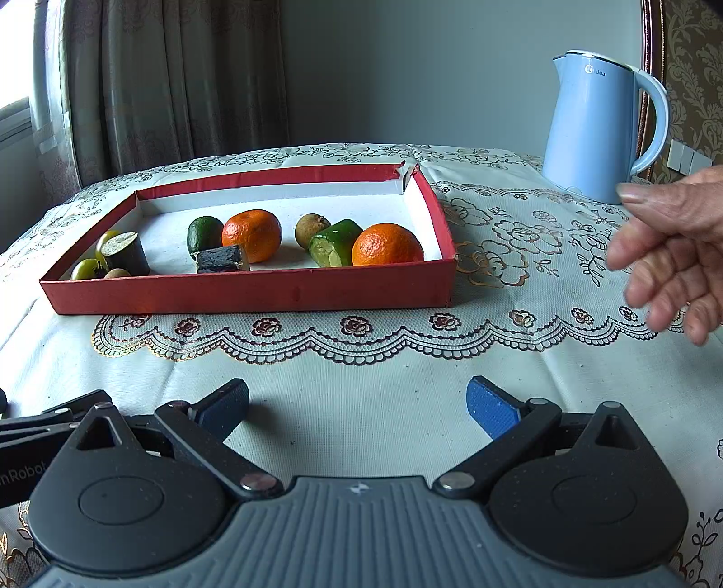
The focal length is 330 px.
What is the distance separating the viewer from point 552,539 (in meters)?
0.036

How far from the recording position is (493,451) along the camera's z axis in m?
0.065

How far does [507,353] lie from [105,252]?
0.281 m

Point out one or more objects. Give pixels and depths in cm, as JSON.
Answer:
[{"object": "tablecloth", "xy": [361, 362], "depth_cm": 17.1}, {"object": "red cardboard tray", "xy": [253, 296], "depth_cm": 18.9}, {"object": "pale blue electric kettle", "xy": [596, 121], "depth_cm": 34.1}]

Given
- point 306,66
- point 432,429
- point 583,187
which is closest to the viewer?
point 432,429

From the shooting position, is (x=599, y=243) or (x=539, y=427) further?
(x=599, y=243)

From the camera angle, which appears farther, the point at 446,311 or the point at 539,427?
the point at 446,311

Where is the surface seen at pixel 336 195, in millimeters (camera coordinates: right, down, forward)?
(-22, -108, 336)

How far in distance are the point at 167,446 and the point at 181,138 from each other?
3.058ft

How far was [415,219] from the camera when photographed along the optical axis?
0.293 metres

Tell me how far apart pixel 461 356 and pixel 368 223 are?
16.0 cm

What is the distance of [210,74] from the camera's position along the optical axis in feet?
2.425

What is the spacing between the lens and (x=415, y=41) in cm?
83.1

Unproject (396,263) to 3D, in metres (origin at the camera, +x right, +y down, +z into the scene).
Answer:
(0.020, -0.020, 0.179)

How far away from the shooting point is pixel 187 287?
180mm

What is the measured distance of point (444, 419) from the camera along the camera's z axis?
14.2 centimetres

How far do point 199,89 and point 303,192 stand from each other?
0.737m

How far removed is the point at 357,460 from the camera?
12.7 centimetres
